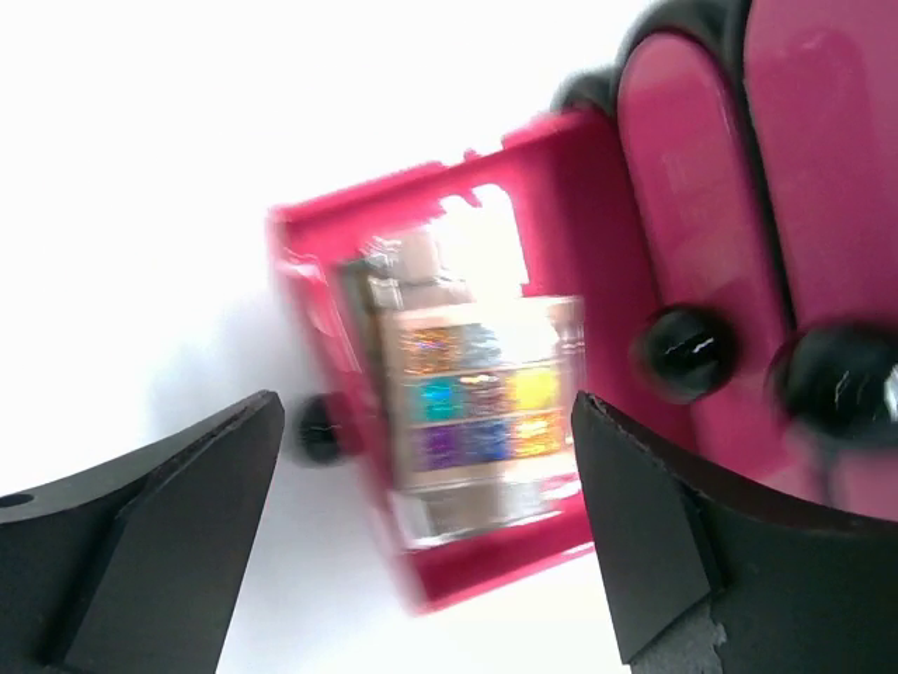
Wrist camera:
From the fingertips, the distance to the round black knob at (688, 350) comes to 7.9 cm.
